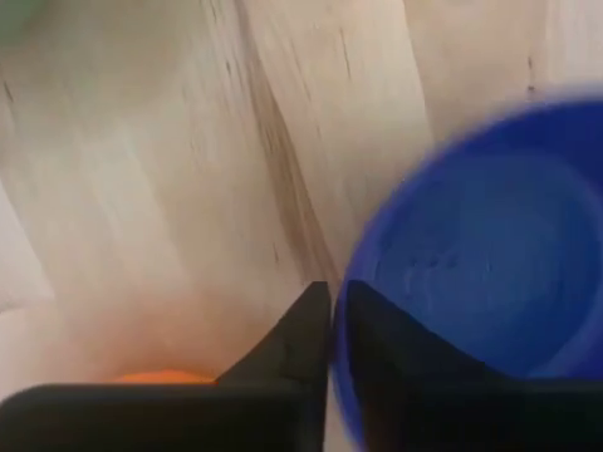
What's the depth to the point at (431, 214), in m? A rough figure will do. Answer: 0.14
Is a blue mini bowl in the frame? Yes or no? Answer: Yes
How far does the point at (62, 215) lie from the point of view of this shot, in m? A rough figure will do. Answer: 0.14
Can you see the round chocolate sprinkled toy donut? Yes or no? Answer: No
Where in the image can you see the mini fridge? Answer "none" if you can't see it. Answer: none
